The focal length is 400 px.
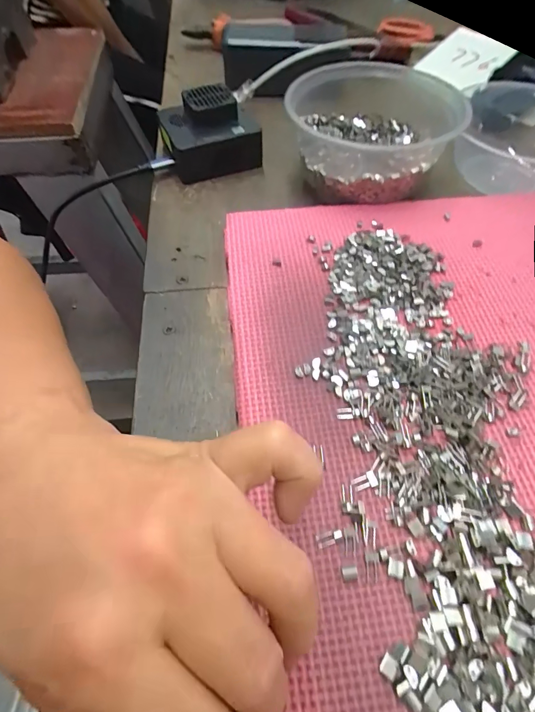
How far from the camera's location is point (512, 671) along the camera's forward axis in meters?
0.152

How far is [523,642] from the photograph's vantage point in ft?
0.517

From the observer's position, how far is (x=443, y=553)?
175 mm

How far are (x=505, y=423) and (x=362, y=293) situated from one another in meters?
0.111

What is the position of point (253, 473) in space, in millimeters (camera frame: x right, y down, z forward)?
(-5, 37, 126)

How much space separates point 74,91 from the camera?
55.7 centimetres

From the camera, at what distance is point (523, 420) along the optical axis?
213 mm

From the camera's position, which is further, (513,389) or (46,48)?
(46,48)

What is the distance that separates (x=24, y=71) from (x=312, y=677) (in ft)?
2.640

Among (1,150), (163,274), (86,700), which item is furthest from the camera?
(1,150)

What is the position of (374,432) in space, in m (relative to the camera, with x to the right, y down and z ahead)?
(0.056, 0.040, 0.207)

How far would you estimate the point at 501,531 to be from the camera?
0.586 ft

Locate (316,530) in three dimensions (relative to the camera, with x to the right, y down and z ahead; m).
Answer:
(0.023, 0.081, 0.183)

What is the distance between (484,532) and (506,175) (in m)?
0.327

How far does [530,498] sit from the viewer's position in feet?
0.628

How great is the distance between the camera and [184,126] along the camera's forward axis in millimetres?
349

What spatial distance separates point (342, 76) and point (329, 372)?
0.955 feet

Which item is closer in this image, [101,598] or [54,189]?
[101,598]

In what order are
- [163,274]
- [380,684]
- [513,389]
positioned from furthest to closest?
1. [163,274]
2. [513,389]
3. [380,684]

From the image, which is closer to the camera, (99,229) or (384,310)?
(384,310)

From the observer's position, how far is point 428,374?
0.717ft

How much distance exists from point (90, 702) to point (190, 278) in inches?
9.60

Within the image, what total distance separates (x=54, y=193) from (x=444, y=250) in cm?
52.1
